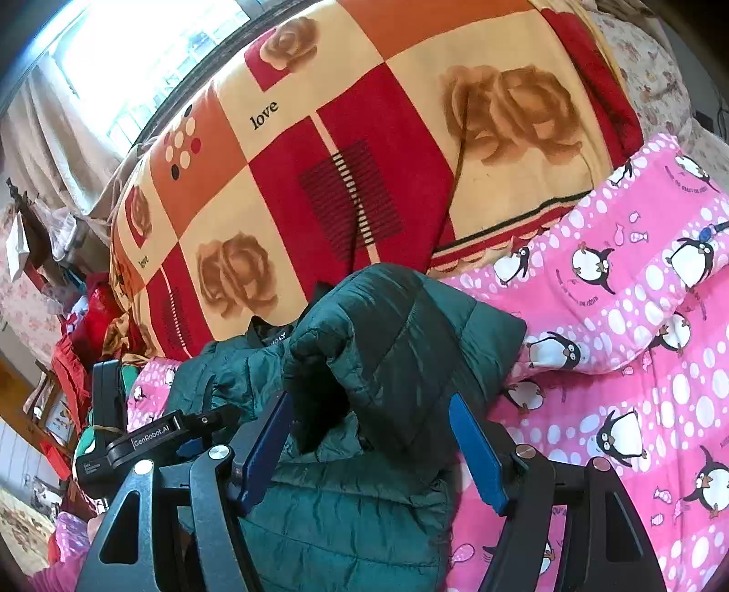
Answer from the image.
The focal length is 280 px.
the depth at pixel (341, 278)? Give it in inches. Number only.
14.8
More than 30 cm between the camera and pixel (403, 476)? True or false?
false
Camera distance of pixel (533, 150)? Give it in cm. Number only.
24.3
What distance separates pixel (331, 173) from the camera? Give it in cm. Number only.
33.3
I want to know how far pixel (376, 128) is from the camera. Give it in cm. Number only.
29.3
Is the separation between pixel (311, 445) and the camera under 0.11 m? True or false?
false
